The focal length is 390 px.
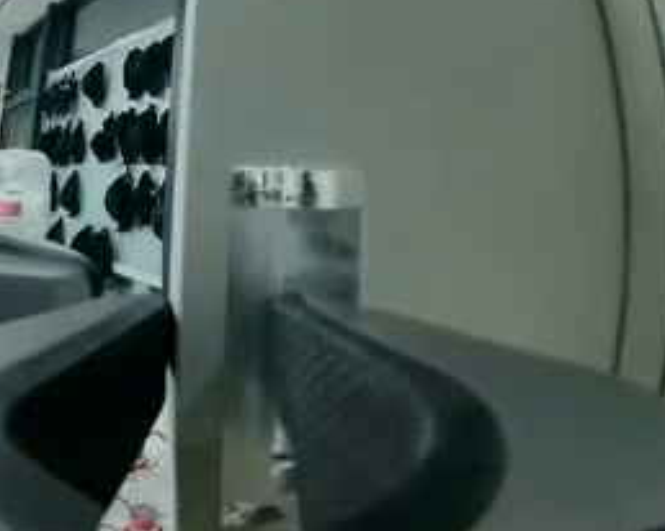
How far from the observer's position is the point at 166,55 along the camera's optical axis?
4.619ft

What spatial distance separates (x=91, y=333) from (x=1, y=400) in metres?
0.029

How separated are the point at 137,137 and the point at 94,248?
2.312 feet

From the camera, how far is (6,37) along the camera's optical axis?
2.311m

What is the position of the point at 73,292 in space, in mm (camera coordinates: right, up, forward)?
(-96, -17, 134)

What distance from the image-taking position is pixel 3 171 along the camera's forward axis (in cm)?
111.3

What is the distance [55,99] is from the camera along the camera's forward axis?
1966mm

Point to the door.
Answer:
(382, 45)

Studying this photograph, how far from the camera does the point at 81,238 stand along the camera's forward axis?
6.187ft

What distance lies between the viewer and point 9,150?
3.865ft

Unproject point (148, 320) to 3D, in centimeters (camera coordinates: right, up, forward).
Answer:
(-4.5, -1.6, 9.5)

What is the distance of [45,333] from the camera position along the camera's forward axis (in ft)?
0.233

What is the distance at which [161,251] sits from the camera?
1.604m

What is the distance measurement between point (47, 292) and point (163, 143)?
159.6 cm
